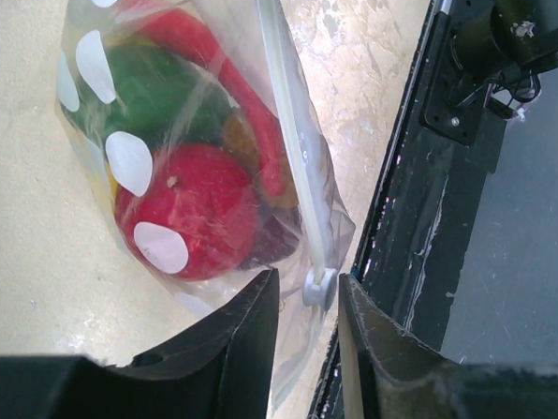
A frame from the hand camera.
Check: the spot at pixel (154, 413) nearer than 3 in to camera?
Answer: yep
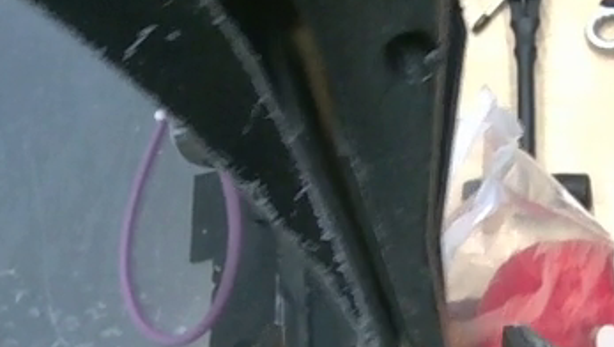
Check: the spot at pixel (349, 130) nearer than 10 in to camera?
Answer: yep
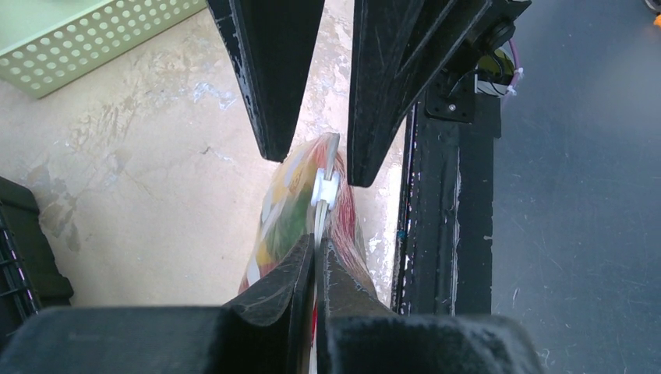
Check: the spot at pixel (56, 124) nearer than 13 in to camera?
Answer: nope
